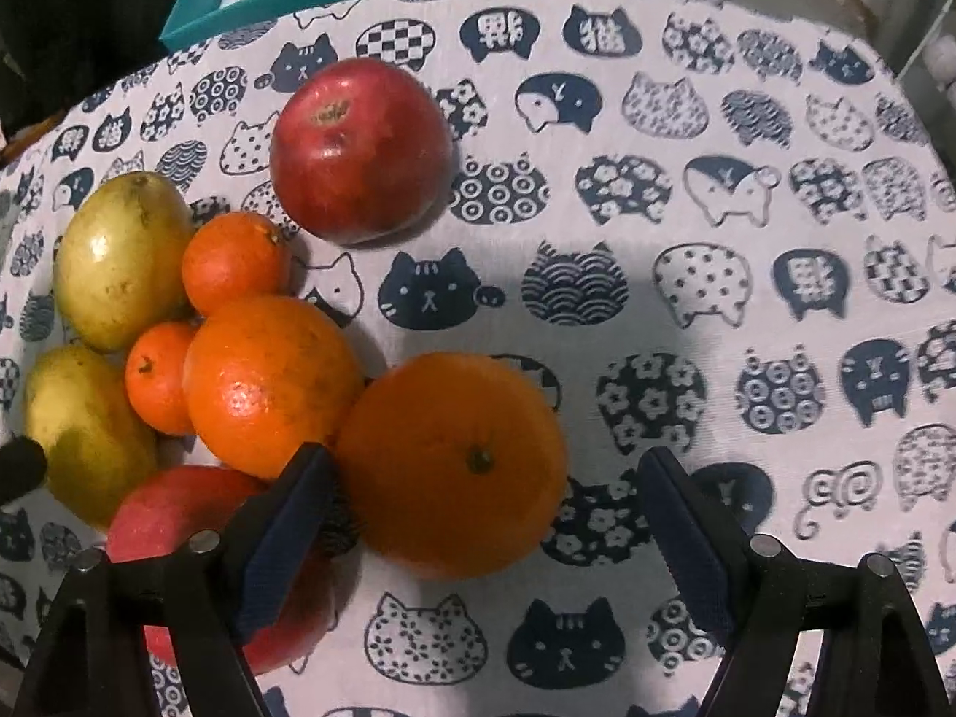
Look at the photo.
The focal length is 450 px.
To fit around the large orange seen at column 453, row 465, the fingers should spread 6 cm.
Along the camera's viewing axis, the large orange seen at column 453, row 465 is 10 cm out.
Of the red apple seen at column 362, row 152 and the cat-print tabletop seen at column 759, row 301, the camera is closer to the red apple.
